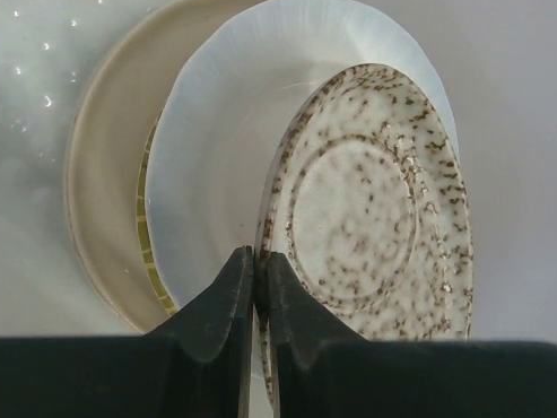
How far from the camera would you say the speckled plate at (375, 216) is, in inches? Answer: Roughly 7 inches from the viewpoint.
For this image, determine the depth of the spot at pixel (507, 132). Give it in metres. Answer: Estimated at 0.25 metres.
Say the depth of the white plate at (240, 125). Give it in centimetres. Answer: Its depth is about 21 centimetres.
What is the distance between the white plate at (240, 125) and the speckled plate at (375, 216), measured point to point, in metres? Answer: Around 0.08 metres.
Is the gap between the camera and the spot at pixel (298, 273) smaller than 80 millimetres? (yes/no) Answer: no
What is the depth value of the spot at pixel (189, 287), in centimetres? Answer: Depth: 18 centimetres.
